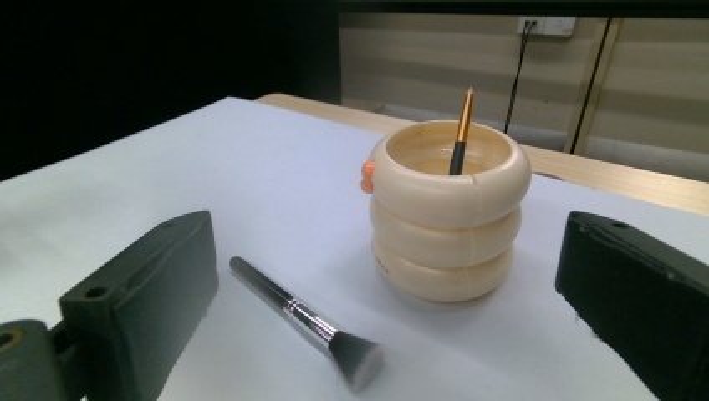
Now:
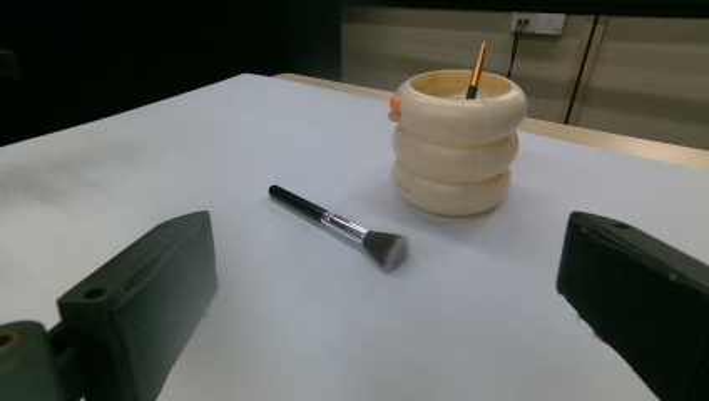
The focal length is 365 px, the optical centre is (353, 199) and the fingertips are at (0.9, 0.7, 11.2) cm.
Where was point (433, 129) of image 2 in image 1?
[413, 209]
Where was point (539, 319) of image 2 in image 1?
out of view
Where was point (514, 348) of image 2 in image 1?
out of view
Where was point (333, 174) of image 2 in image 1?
[308, 236]
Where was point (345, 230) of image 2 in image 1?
[310, 327]
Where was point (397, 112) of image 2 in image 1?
[369, 184]
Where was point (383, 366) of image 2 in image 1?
out of view
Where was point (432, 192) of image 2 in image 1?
[416, 275]
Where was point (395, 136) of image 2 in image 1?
[371, 207]
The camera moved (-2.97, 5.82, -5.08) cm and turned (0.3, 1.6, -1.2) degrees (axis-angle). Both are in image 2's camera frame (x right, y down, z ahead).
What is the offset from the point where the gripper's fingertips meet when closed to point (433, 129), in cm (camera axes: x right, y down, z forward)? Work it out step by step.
Match in image 1: (413, 209)
Lens distortion: small
Without the rotation = (413, 209) rotated by (-0.3, -1.6, 1.2) degrees = (402, 212)
Shift in y = 212 − 129 = 83 px
Pixels from centre = 212 − 199 = 13 px
Depth = (focal length × move down − pixels from centre × move ahead) / shift = (365 × 5.82 − 13 × (-5.08)) / 83 = (2124.3 − (-66.04)) / 83 = 2190.34 / 83 = 26.4 cm
Right of the camera = (x − centre x) × depth / focal length = (433 − 353) × 26.4 / 365 = 5.8 cm
Down from the camera = (y − centre y) × depth / focal length = (129 − 199) × 26.4 / 365 = -5.1 cm
From the fingertips = (right, down, depth) − fingertips = (5.8, -5.1, 26.4) − (0.9, 0.7, 11.2) = (4.9, -5.8, 15.2) cm
If I closed now, would that point be between the fingertips? no
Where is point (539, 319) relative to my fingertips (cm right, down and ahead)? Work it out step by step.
Match in image 1: out of view, so can't triangulate
Depth ≈ 21.6 cm
Right of the camera = (x − centre x) × depth / focal length = (539 − 353) × 21.6 / 365 = 11.0 cm
Down from the camera = (y − centre y) × depth / focal length = (319 − 199) × 21.6 / 365 = 7.1 cm
From the fingertips = (right, down, depth) − fingertips = (11.0, 7.1, 21.6) − (0.9, 0.7, 11.2) = (10.1, 6.4, 10.4) cm
If I closed now, would that point be between the fingertips? no
